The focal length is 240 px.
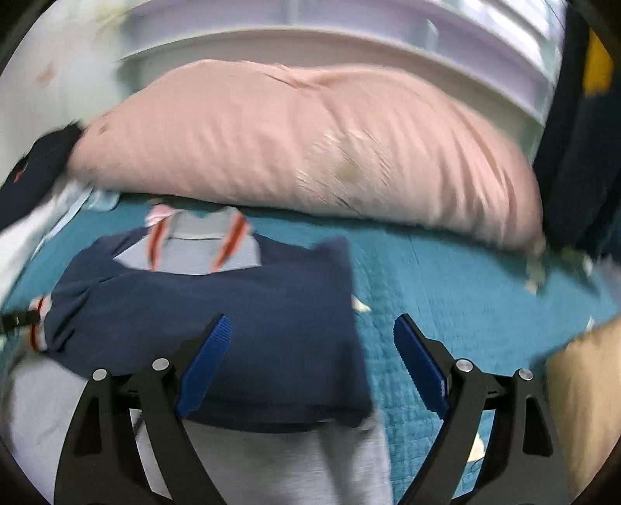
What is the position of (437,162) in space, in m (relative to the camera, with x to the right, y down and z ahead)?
(0.161, -0.116, 0.257)

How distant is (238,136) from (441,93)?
1.079ft

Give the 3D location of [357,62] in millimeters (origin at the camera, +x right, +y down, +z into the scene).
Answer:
(154, -633, 593)

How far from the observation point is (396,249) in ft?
1.122

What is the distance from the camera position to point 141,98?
0.961 ft

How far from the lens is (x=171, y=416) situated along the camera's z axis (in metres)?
0.046

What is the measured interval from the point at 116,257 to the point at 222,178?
194 mm

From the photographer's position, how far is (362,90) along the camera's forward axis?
0.282 metres

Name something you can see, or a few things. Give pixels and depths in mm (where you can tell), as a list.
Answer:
- bedspread (446, 279): 306 mm
- white headboard (311, 43)

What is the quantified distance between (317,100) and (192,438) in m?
0.408

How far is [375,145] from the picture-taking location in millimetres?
262

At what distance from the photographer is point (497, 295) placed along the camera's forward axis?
288 millimetres

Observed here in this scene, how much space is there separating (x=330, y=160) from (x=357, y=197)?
5.8 cm

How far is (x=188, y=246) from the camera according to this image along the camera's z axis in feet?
0.986

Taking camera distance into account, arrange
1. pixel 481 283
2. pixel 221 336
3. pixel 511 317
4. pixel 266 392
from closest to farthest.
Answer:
pixel 221 336
pixel 266 392
pixel 511 317
pixel 481 283

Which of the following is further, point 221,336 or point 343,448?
point 343,448

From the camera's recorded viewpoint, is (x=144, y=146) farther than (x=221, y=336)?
Yes

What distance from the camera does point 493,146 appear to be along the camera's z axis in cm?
25.9
